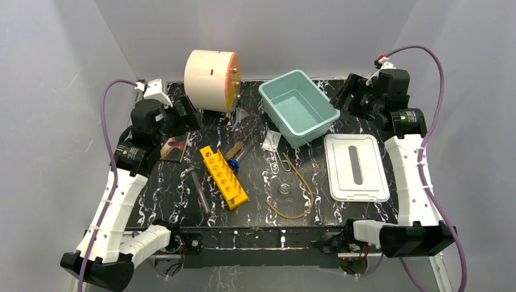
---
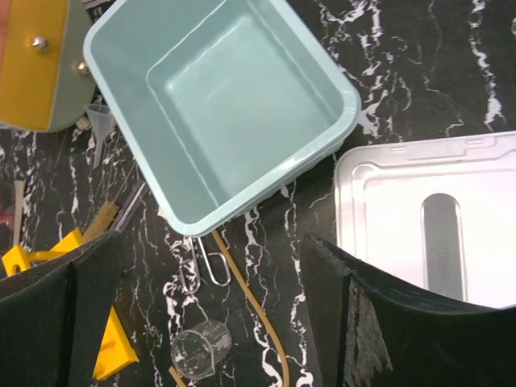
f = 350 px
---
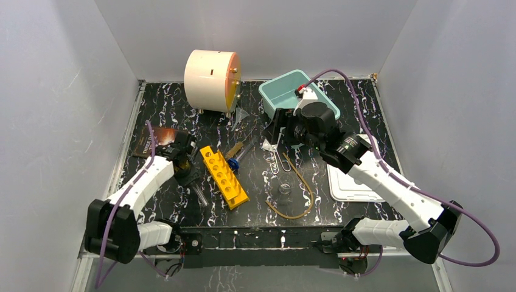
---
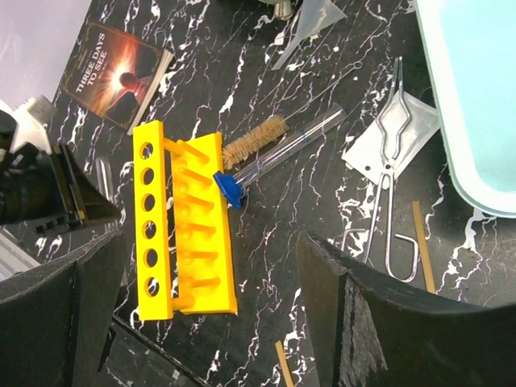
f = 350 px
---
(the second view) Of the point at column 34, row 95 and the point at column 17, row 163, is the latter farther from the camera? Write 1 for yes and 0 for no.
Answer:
1
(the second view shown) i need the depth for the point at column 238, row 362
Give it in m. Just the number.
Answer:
0.46
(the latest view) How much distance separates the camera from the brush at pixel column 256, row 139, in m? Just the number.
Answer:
0.44
